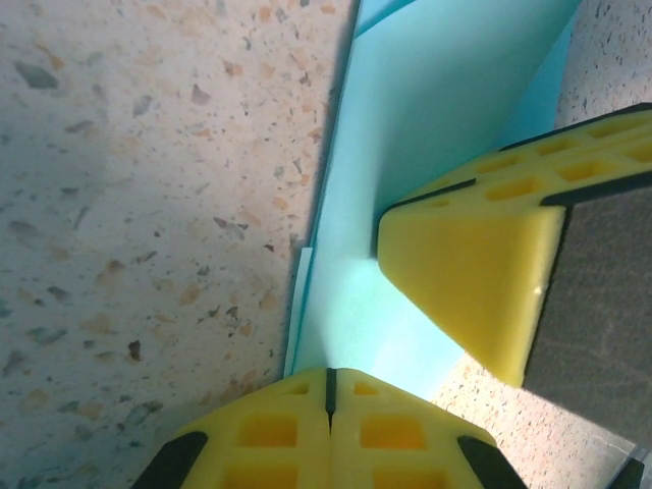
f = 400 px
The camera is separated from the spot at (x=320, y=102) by 7.8 centimetres.
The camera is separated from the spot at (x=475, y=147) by 10.7 centimetres.
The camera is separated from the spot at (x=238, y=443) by 6.4 centimetres.
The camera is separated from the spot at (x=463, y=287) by 7.5 centimetres.
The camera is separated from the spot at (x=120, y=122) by 5.7 centimetres.
